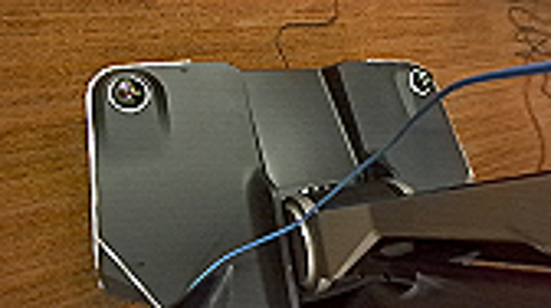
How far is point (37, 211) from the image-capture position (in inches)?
23.54

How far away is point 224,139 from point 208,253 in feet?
0.528

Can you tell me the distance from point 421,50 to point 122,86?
98.5 cm

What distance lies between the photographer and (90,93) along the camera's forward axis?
405 millimetres

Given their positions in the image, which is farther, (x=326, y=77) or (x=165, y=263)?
(x=326, y=77)

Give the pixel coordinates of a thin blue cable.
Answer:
(316, 204)

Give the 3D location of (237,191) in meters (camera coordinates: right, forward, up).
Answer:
(-0.052, 0.417, -0.053)

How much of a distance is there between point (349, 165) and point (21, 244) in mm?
646

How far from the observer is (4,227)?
573 millimetres

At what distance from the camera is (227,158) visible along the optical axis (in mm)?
430

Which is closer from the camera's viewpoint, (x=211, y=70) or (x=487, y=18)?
(x=211, y=70)

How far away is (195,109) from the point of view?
440mm

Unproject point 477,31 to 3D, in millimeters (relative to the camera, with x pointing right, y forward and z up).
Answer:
(781, 1148, 477)

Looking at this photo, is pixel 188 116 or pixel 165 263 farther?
pixel 188 116

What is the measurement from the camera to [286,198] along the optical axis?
388 mm

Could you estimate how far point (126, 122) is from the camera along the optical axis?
1.328 feet

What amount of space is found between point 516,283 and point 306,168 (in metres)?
0.320

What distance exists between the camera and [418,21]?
105.3 centimetres
